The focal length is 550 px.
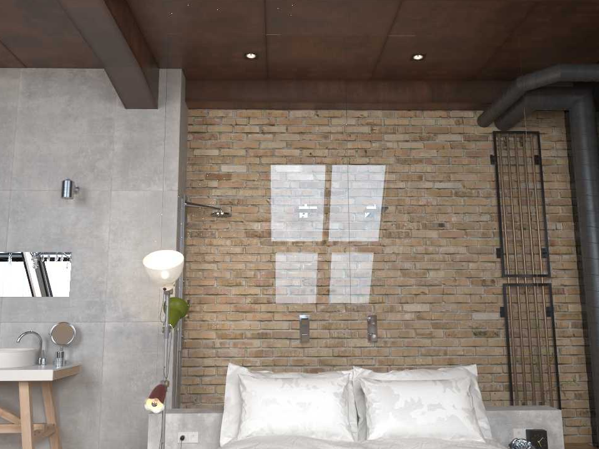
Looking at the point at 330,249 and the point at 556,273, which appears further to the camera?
the point at 556,273

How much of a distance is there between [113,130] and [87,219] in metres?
0.82

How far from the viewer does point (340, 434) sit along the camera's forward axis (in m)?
3.33

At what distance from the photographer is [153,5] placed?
399 centimetres

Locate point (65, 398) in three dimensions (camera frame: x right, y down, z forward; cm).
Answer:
(-192, 143, 450)

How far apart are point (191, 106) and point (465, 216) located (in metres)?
2.27

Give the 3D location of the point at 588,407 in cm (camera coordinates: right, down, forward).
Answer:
(263, 167, 507)

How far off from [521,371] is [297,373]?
167 cm

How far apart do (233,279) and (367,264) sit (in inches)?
39.8

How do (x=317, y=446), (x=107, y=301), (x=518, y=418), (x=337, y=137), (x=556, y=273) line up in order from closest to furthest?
(x=317, y=446) → (x=518, y=418) → (x=337, y=137) → (x=107, y=301) → (x=556, y=273)

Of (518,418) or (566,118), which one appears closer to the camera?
(518,418)

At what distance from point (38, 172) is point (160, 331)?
1.94 metres

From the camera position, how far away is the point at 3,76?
4.94m

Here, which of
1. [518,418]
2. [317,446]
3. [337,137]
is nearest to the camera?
[317,446]

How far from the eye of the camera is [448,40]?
447cm

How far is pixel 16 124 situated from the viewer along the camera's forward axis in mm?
4869

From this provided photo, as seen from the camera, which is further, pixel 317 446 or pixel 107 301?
pixel 107 301

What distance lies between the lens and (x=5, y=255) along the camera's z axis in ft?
15.3

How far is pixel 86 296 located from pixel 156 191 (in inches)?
42.0

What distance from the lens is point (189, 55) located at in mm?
4366

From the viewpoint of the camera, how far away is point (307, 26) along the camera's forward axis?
170 inches

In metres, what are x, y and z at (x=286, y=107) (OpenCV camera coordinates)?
(-0.10, -0.91, 4.33)

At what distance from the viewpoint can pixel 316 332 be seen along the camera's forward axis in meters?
4.05
